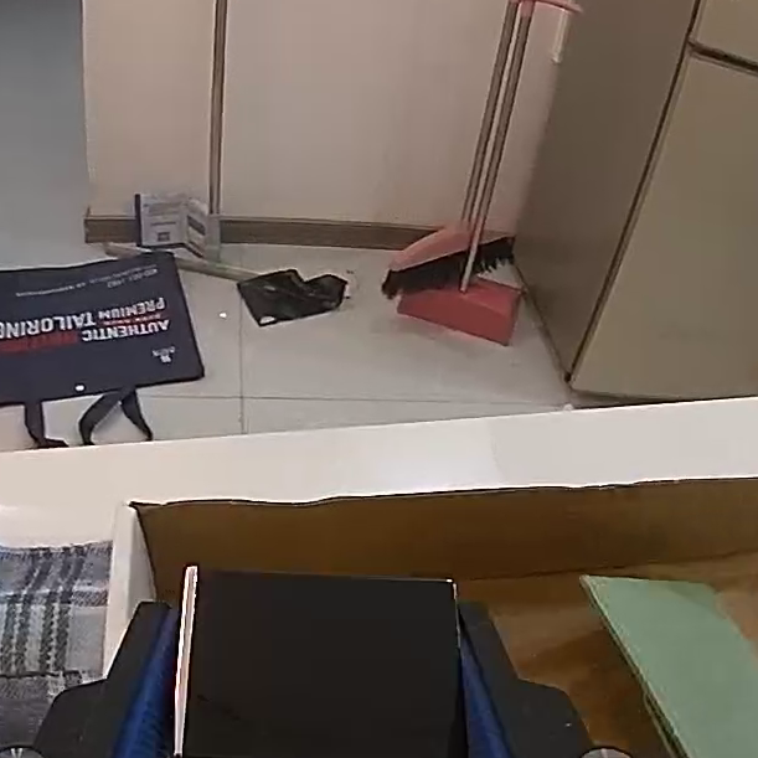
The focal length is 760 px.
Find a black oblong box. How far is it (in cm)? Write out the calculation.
Location: (300, 670)
Endpoints: (178, 667), (459, 681)
Size in the image = √((459 − 178)² + (681 − 667)²) = 281 px
Actual size ≈ 3.9 cm
Distance from the camera = focal length × actual size ÷ size in the image = 760 × 3.9 ÷ 281 = 10.5 cm
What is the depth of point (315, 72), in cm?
134.8
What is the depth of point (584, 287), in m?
1.30
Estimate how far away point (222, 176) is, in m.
1.50
